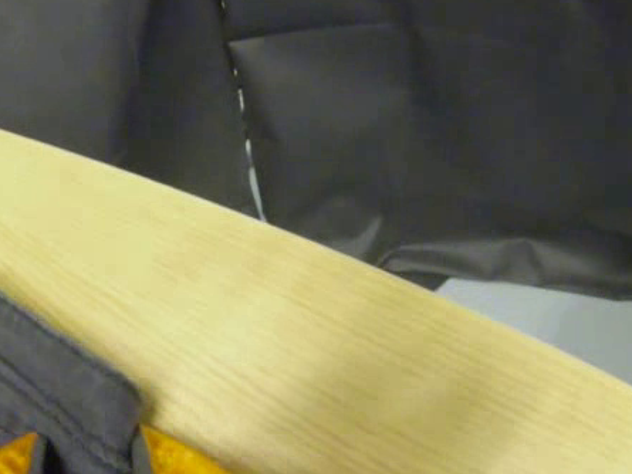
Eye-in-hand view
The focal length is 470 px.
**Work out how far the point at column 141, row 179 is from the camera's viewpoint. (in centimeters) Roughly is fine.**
About 23 centimeters.

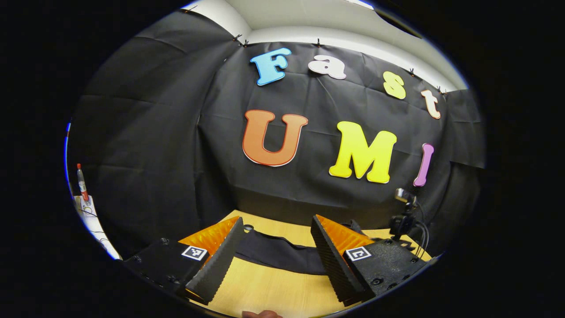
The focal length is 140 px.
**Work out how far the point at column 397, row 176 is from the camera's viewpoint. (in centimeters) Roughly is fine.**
About 53 centimeters.

